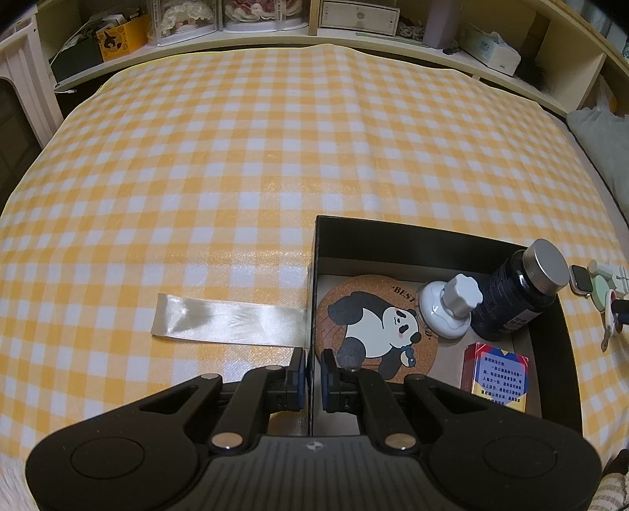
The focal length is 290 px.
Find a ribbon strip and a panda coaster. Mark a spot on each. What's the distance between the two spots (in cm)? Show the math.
Ribbon strip: pixel (180, 318), depth ≈ 20.6 cm
Panda coaster: pixel (368, 322), depth ≈ 20.8 cm
Gap across the image ≈ 14.0 cm
Depth gap = 20.8 - 20.6 = 0.2 cm
Distance = sqrt(gap across the image^2 + depth gap^2) = sqrt(14.0^2 + 0.2^2) = 14.0 cm
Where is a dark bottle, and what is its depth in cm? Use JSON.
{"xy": [523, 288], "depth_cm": 16.3}
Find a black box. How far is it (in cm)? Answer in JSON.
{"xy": [350, 247], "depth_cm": 20.3}
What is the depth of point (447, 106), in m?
0.36
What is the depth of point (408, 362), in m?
0.20
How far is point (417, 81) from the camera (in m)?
0.39
